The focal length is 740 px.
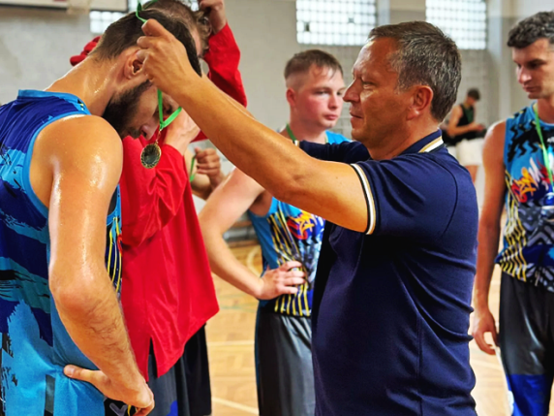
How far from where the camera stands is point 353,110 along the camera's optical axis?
1898mm

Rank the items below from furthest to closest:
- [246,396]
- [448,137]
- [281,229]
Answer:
[448,137] > [246,396] > [281,229]

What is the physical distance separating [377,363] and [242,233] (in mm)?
9659

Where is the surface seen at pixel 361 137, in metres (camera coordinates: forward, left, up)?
(1.92, -0.22, 0.18)

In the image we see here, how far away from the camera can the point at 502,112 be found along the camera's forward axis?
52.8ft

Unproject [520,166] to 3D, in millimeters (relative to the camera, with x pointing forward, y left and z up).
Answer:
(3181, -1030, 177)

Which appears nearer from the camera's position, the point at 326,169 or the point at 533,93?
the point at 326,169

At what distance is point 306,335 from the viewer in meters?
2.92

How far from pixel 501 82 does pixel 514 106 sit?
581mm

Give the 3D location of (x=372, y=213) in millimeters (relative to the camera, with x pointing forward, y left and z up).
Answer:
(1610, -205, -12)

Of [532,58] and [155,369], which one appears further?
[532,58]

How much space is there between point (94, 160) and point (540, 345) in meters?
2.29

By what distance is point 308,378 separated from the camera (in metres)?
2.91

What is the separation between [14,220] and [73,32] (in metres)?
9.00

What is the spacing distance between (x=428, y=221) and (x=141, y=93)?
756mm

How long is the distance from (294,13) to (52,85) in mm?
11064

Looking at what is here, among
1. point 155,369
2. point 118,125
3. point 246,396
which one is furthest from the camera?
point 246,396

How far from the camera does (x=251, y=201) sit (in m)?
2.92

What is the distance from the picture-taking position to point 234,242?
11.2 m

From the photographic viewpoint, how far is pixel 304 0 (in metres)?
13.0

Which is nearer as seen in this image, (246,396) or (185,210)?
(185,210)

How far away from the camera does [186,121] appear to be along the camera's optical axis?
2.29 m

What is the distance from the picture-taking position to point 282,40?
40.2 ft
